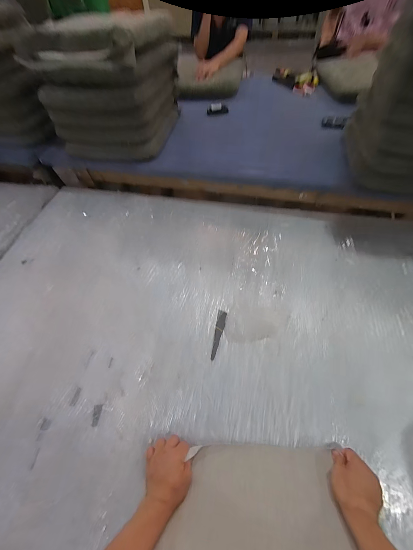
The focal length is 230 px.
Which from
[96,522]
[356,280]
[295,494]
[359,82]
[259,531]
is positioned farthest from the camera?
[359,82]

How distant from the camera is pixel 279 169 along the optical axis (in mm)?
949

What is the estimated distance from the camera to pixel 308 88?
119.1 cm

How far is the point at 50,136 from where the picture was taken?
41.31 inches

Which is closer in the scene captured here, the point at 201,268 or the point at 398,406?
the point at 398,406

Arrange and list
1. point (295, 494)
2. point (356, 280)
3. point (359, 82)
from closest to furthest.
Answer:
point (295, 494) < point (356, 280) < point (359, 82)

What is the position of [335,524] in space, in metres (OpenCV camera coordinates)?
(0.236, 0.457, 0.423)

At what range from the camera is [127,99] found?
812 mm

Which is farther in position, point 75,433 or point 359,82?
point 359,82

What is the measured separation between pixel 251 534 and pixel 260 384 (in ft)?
0.915

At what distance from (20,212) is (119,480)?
3.757 ft

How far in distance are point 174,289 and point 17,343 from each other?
0.519 m

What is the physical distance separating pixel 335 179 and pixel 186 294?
0.699 meters

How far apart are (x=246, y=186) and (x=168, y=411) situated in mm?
885

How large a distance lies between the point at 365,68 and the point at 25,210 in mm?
1677

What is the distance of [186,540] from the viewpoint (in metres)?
0.404

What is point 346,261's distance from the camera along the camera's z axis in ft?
2.663

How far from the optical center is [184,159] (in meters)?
1.014

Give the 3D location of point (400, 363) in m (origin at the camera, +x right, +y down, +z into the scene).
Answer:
(0.526, 0.239, 0.628)

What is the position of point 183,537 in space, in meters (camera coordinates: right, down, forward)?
(-0.041, 0.465, 0.408)

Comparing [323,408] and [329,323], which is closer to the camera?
[323,408]

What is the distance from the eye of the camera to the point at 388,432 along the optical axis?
548mm

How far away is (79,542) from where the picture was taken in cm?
50.5
